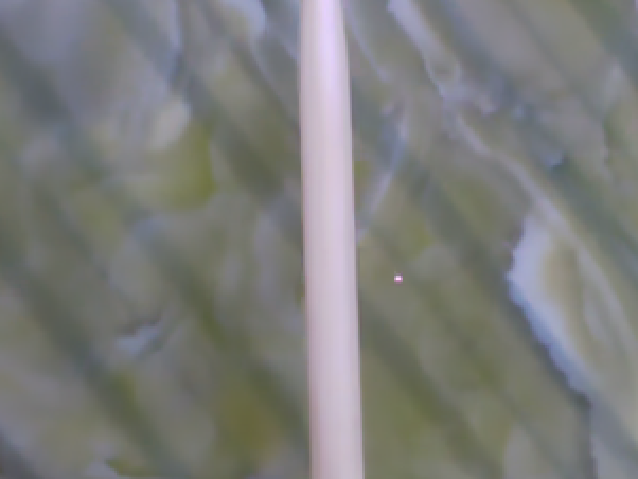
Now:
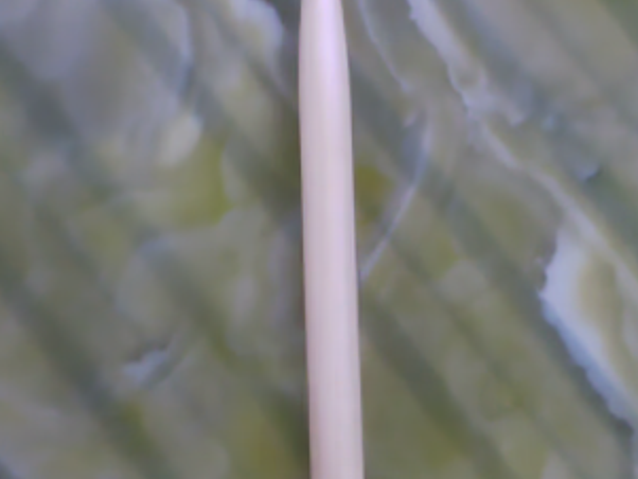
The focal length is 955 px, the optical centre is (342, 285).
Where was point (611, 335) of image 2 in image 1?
[573, 315]
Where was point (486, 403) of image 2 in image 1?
[455, 377]
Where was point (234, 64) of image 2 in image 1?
[220, 52]
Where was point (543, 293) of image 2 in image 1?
[510, 275]
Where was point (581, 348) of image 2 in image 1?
[545, 326]
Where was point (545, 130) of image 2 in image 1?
[515, 121]
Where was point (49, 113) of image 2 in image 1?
[44, 98]
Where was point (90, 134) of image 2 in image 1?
[83, 118]
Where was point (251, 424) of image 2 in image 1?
[235, 395]
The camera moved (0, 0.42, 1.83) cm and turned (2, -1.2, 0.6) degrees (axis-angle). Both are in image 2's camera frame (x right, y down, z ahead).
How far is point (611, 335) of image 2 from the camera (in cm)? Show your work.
Match in image 1: (573, 315)
Lens distortion: small
Without the rotation = (573, 315) rotated by (-2, 1.2, -0.6) degrees = (595, 346)
Parallax in x = 595 - 611 = -16 px
Pixels from centre = 595 - 342 = 253 px
Depth = (focal length * move right - pixels from centre * move ahead) / parallax = (955 * 0 - 253 * 1.83) / (-16) = (0 - 462.99) / (-16) = -462.99 / (-16) = 28.9 cm
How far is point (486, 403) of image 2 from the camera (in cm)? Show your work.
Match in image 1: (455, 377)
Lens distortion: small
Without the rotation = (455, 377) rotated by (-2, 1.2, -0.6) degrees = (477, 410)
Parallax in x = 477 - 486 = -9 px, too small to triangulate
Depth ≈ 29.2 cm
